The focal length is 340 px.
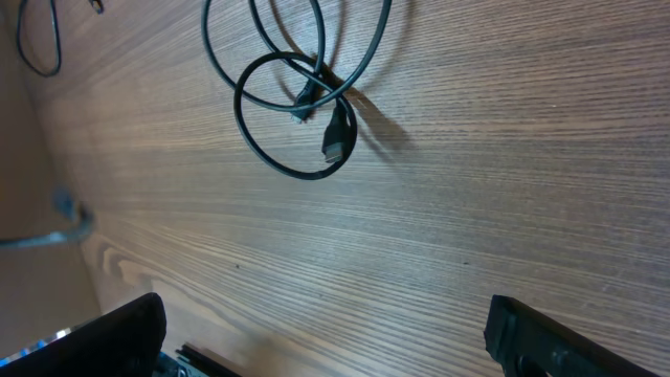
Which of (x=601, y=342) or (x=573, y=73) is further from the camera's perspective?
(x=601, y=342)

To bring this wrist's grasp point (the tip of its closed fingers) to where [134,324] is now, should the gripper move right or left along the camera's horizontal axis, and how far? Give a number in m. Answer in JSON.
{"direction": "left", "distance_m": 0.046}

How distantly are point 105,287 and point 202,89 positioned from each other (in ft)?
2.11

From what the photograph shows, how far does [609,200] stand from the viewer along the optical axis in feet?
0.64

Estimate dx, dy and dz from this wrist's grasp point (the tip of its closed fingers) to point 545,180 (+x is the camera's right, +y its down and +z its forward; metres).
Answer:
(0.135, -0.039, 0.117)

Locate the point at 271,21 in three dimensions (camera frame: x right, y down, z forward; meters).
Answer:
(-0.053, -0.147, 0.300)

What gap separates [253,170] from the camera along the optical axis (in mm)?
366

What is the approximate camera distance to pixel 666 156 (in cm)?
17.7

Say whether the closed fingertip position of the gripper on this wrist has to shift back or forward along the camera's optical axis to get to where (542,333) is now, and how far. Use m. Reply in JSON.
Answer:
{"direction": "back", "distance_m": 0.022}

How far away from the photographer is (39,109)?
0.70 metres

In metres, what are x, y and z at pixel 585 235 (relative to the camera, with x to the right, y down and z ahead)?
(0.156, 0.029, 0.207)

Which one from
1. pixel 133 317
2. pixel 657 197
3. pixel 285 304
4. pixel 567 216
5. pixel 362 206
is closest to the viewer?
pixel 133 317

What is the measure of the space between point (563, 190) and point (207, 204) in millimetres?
380

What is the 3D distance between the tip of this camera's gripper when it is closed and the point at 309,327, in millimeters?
318

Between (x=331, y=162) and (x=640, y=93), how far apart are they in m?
0.20

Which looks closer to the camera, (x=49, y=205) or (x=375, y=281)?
(x=375, y=281)

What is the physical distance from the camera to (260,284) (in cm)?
41.7

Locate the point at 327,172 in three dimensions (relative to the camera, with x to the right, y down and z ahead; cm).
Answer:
(-0.4, -1.3, 29.8)

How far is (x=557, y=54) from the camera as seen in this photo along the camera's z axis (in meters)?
0.19

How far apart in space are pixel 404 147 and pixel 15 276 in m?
0.87

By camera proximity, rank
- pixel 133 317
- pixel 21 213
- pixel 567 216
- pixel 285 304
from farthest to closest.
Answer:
pixel 21 213, pixel 285 304, pixel 567 216, pixel 133 317

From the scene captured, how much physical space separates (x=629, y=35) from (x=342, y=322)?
315 mm

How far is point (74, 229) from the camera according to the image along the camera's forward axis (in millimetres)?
783

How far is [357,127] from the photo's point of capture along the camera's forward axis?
27.9cm

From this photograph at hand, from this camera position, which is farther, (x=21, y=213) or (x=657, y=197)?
(x=21, y=213)

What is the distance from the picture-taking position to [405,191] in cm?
27.0

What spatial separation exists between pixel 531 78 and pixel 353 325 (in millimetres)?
269
